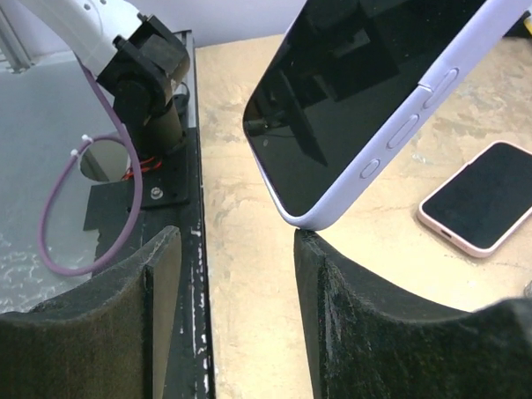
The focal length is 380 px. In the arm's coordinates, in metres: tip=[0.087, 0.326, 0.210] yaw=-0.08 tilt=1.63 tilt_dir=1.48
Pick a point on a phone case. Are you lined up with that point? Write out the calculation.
Phone case: pixel (474, 251)
Where the gripper would land if lowered straight down: (269, 385)
Gap right in the picture ≈ 0.190 m
Gap up in the picture ≈ 0.100 m
Picture right, in the arm's axes = (cos(yaw), sin(yaw)) = (cos(-0.08), sin(-0.08)) = (0.997, -0.080)
Picture up, in the arm's axes = (-sin(yaw), cos(yaw)) = (0.080, 0.997)
Move = gap right × picture right + gap up × picture up = 0.190 × (0.997, -0.080) + 0.100 × (0.080, 0.997) = (0.197, 0.085) m
New position = tip + move = (0.087, 0.326) + (0.197, 0.085) = (0.284, 0.411) m
Length of the move = √(0.197² + 0.085²) = 0.215 m
Lined up (within 0.02 m)? 0.215 ≥ 0.02, so no
